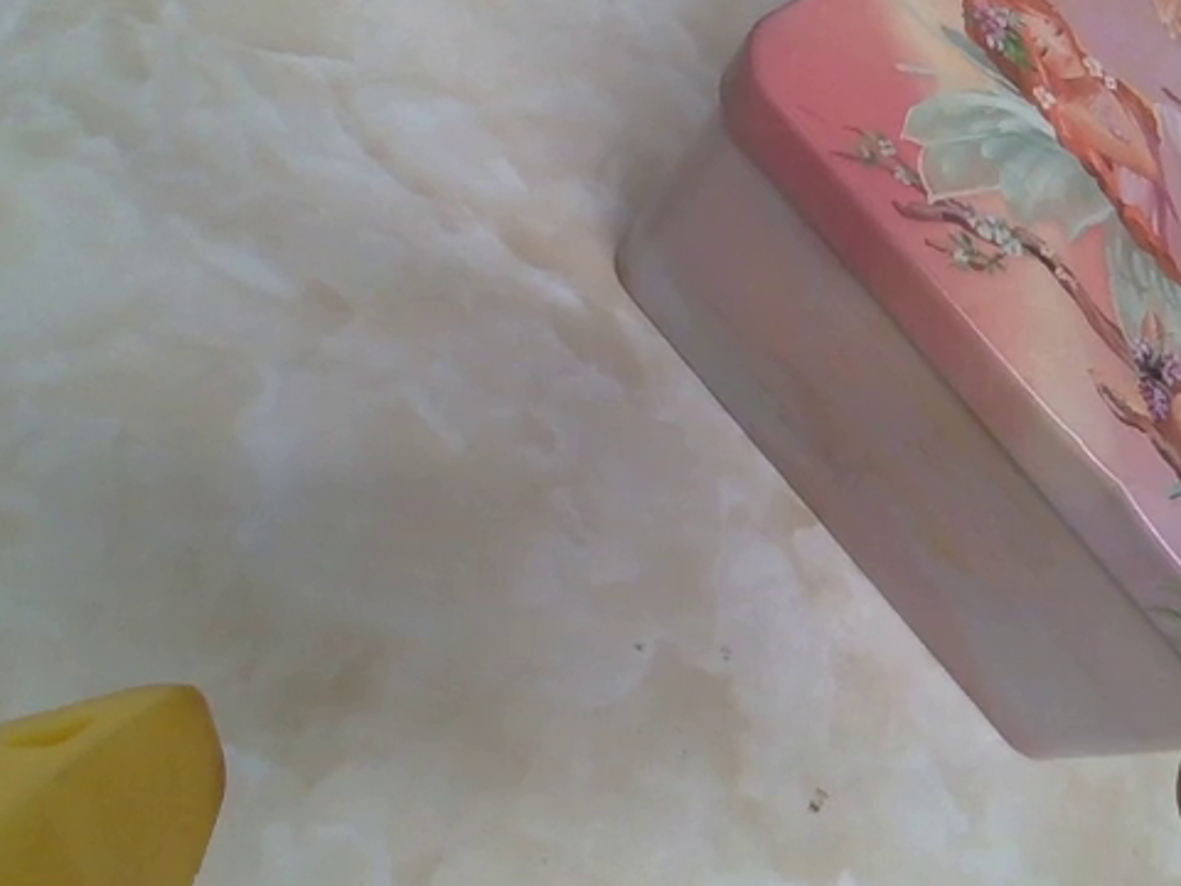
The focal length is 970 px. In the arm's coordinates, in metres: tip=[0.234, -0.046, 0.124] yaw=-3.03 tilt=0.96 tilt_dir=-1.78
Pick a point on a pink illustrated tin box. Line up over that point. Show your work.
Pink illustrated tin box: at (1103, 284)
Spot straight below the gripper: (454, 787)
Offset right in the picture ≈ 0.100 m
Offset up in the picture ≈ 0.091 m
Picture right, in the arm's axes = (cos(yaw), sin(yaw)) = (cos(-3.03), sin(-3.03)) = (-0.994, -0.111)
Picture up, in the arm's axes = (-sin(yaw), cos(yaw)) = (0.111, -0.994)
Move = offset right × picture right + offset up × picture up = 0.100 × (-0.994, -0.111) + 0.091 × (0.111, -0.994) = (-0.089, -0.102) m
Goal = tip + move = (0.234, -0.046) + (-0.089, -0.102) = (0.145, -0.148) m
Distance to move = √((-0.089)² + (-0.102)²) = 0.135 m
Already lined up (within 0.02 m)? 0.135 ≥ 0.02, so no
